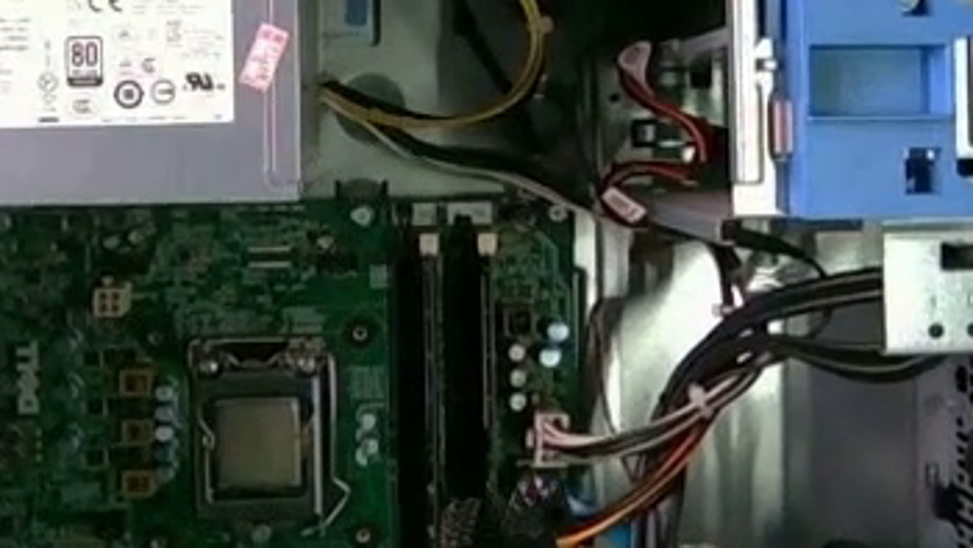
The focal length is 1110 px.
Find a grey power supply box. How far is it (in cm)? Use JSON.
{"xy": [48, 34], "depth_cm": 26.3}
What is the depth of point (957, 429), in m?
0.42
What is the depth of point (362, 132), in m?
0.42
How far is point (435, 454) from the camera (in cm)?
40.4
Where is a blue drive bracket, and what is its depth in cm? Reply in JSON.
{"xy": [868, 20], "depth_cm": 26.3}
